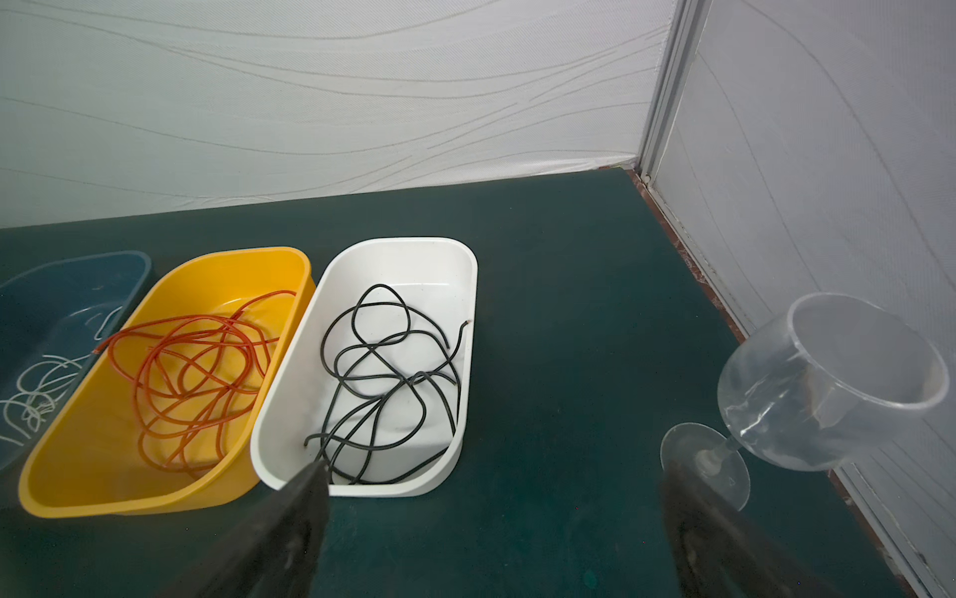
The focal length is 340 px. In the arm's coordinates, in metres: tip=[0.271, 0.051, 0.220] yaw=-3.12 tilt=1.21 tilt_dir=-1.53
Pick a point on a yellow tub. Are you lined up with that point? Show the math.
Yellow tub: at (87, 474)
Spot straight below the gripper: (499, 571)
Error right in the picture: about -0.335 m
Error up in the picture: about 0.052 m
Picture right, in the arm's axes = (cos(yaw), sin(yaw)) = (cos(-3.12), sin(-3.12)) = (-1.000, -0.022)
Picture up, in the arm's axes = (-sin(yaw), cos(yaw)) = (0.022, -1.000)
Move = error right * picture right + error up * picture up = -0.335 * (-1.000, -0.022) + 0.052 * (0.022, -1.000) = (0.336, -0.045) m
Target = tip + move = (0.271, 0.051) + (0.336, -0.045) = (0.607, 0.006) m
Distance to move = sqrt(0.336^2 + (-0.045)^2) = 0.339 m
Lined up (within 0.02 m)? 0.339 >= 0.02, so no
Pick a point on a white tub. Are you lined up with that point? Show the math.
White tub: at (429, 268)
Spot straight below the gripper: (499, 571)
Error right in the picture: about -0.082 m
Error up in the picture: about 0.277 m
Picture right, in the arm's axes = (cos(yaw), sin(yaw)) = (cos(-3.12), sin(-3.12)) = (-1.000, -0.022)
Picture up, in the arm's axes = (-sin(yaw), cos(yaw)) = (0.022, -1.000)
Move = error right * picture right + error up * picture up = -0.082 * (-1.000, -0.022) + 0.277 * (0.022, -1.000) = (0.088, -0.275) m
Target = tip + move = (0.271, 0.051) + (0.088, -0.275) = (0.359, -0.224) m
Distance to move = sqrt(0.088^2 + (-0.275)^2) = 0.289 m
Lined up (within 0.02 m)? 0.289 >= 0.02, so no
